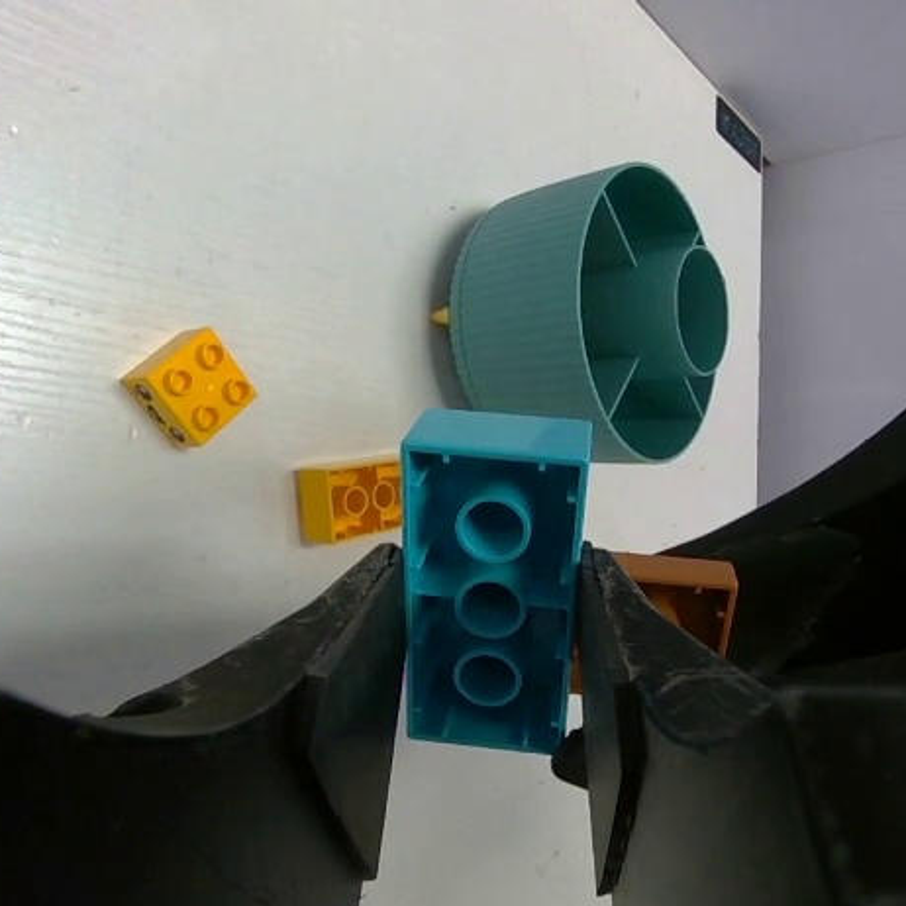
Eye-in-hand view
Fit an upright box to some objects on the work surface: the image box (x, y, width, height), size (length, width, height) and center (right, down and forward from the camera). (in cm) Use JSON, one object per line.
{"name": "yellow toy brick", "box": [122, 327, 135, 120], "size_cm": [3.3, 3.3, 2.2], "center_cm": [-9.7, -2.3, 28.8]}

